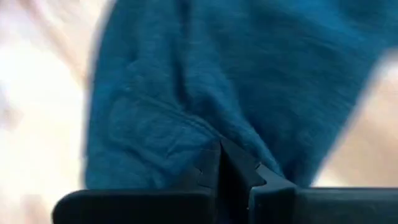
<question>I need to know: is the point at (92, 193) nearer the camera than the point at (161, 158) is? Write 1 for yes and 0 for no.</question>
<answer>1</answer>
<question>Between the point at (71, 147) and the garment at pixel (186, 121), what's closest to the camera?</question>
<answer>The garment at pixel (186, 121).</answer>
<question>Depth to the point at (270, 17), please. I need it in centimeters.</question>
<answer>11.4 cm.</answer>
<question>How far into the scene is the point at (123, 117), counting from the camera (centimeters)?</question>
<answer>14.8 cm.</answer>
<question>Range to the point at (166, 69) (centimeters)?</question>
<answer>13.8 cm.</answer>
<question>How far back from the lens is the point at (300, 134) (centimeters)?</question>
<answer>10.9 cm.</answer>
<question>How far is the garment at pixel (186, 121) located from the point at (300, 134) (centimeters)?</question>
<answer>6.7 cm.</answer>
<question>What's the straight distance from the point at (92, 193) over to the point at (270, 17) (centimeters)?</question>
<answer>11.9 cm.</answer>
